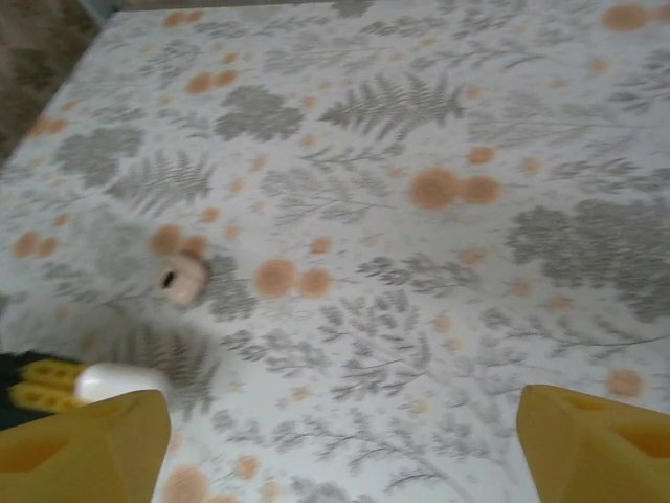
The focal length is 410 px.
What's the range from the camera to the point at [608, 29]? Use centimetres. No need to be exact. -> roughly 41cm
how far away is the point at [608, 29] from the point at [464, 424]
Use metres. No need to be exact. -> roughly 0.41m
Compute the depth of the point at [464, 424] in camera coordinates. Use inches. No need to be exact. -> roughly 12in
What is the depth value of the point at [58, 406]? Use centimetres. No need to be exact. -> roughly 28cm
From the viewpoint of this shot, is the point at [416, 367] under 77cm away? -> yes
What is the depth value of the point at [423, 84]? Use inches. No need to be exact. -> roughly 18in
